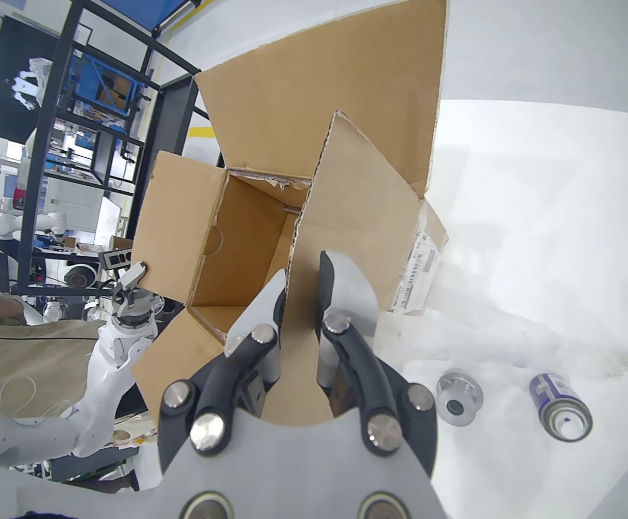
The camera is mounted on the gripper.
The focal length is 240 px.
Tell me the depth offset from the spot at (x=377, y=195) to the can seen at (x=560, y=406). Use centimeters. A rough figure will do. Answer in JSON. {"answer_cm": 8}
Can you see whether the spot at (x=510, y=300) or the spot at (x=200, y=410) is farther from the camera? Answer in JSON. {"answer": "spot at (x=510, y=300)"}
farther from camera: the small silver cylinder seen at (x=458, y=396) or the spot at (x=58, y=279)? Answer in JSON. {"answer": "spot at (x=58, y=279)"}
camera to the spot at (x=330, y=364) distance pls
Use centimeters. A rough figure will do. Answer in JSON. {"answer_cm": 8}
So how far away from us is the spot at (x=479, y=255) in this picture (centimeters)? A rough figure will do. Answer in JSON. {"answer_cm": 34}
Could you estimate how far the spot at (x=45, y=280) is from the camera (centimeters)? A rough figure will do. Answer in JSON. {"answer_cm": 132}
